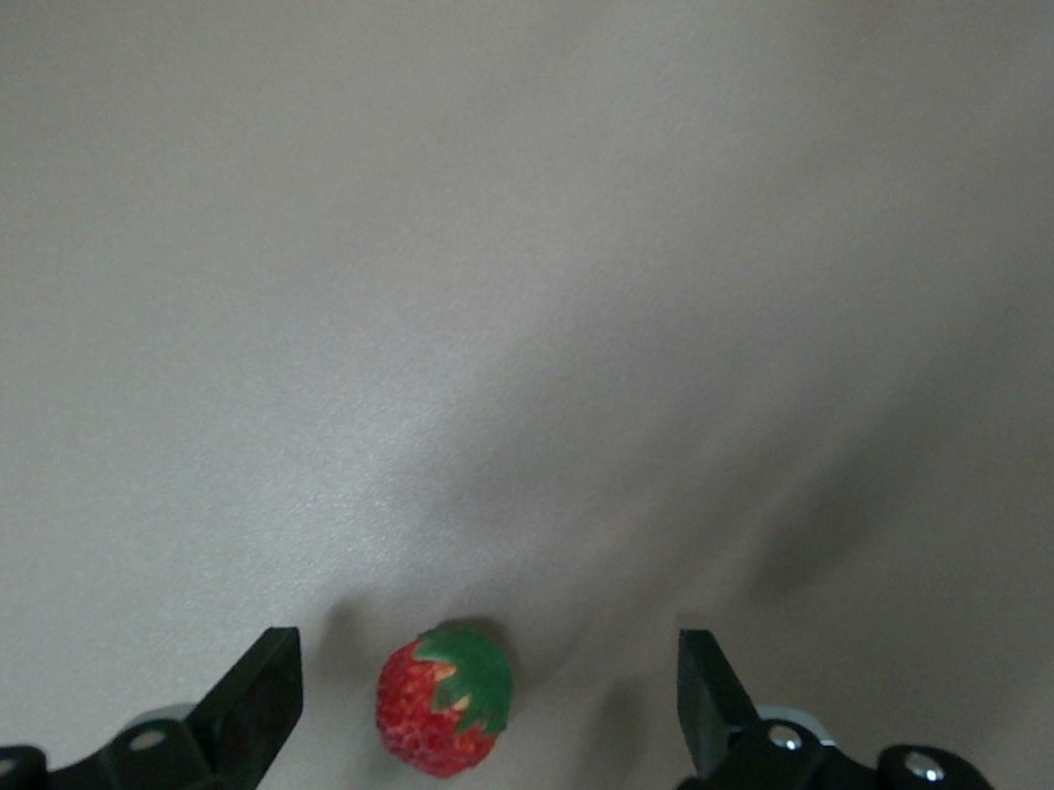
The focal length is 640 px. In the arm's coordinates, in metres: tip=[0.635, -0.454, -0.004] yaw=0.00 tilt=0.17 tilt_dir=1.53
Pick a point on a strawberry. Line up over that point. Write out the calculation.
Strawberry: pixel (445, 690)
Spot straight below the gripper: (492, 643)
Gap right in the image ≈ -0.010 m
Gap up in the image ≈ -0.007 m
Image right, in the arm's axes = (cos(yaw), sin(yaw)) = (cos(0.00), sin(0.00)) = (1.000, 0.000)
Image up, in the arm's axes = (-sin(yaw), cos(yaw)) = (0.000, 1.000)
Move = gap right · image right + gap up · image up = -0.010 · (1.000, 0.000) + (-0.007) · (0.000, 1.000) = (-0.010, -0.007) m
New position = tip + move = (0.635, -0.454) + (-0.010, -0.007) = (0.625, -0.461) m
Distance to move = √((-0.010)² + (-0.007)²) = 0.012 m
Already lined up (within 0.02 m)? 0.012 < 0.02, so yes
